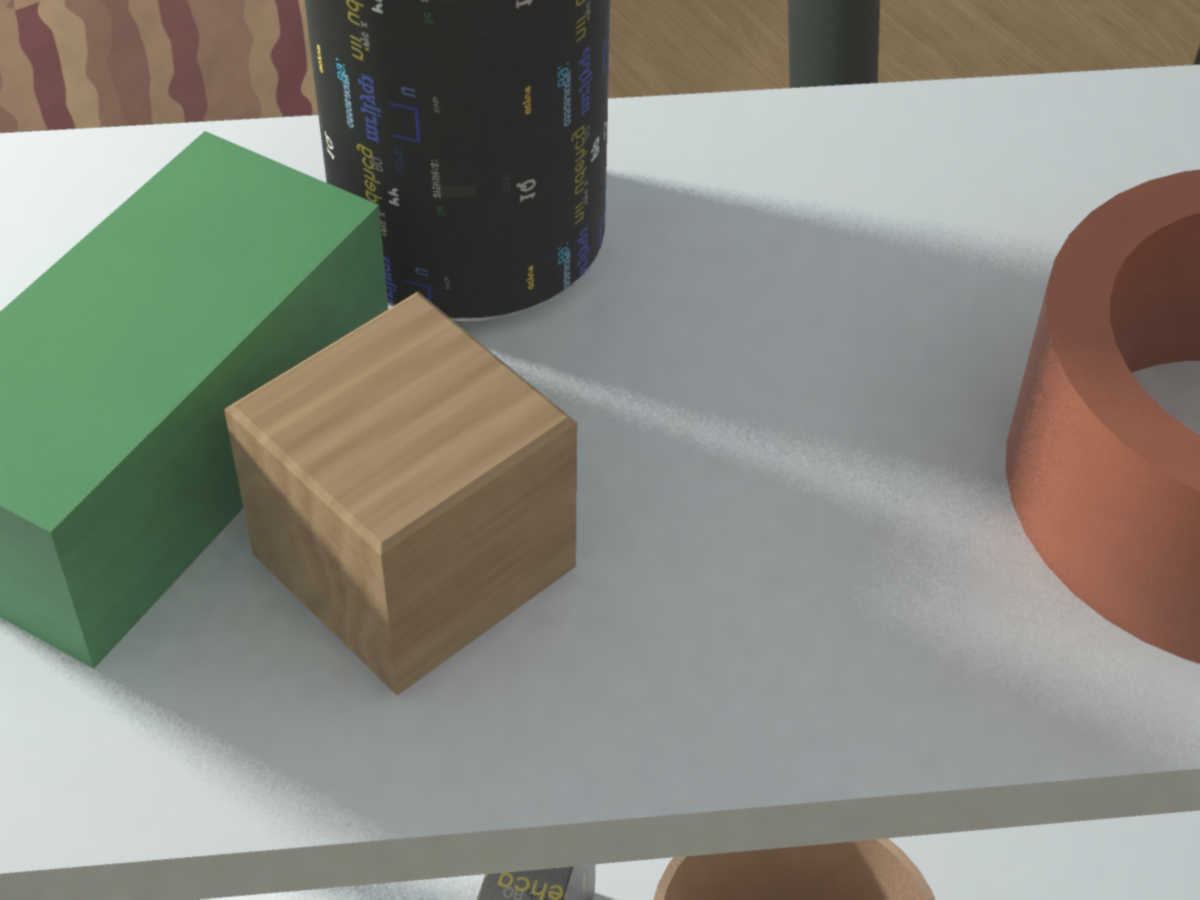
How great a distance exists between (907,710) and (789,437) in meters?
0.075

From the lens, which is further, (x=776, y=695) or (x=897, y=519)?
(x=897, y=519)

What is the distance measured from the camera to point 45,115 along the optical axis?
1587 millimetres

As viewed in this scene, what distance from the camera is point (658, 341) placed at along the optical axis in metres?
0.455

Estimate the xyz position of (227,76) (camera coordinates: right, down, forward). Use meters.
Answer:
(-0.318, -0.318, 1.664)

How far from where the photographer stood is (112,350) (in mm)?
390

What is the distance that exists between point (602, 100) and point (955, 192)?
106 millimetres

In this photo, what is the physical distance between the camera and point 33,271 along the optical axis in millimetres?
468

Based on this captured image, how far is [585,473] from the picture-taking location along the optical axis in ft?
1.406

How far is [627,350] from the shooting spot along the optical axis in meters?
0.453

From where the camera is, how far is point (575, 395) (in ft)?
1.456

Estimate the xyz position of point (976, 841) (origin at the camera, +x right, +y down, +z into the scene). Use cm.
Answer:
(13.6, 14.1, 70.5)

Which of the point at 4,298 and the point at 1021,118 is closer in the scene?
the point at 4,298

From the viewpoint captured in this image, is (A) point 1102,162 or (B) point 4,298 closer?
(B) point 4,298

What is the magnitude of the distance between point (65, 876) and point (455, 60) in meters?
0.177

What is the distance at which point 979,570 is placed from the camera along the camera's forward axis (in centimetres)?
41.3

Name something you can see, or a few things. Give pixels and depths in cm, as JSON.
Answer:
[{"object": "cube", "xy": [407, 488], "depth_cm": 36.2}]

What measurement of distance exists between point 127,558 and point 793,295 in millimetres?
171
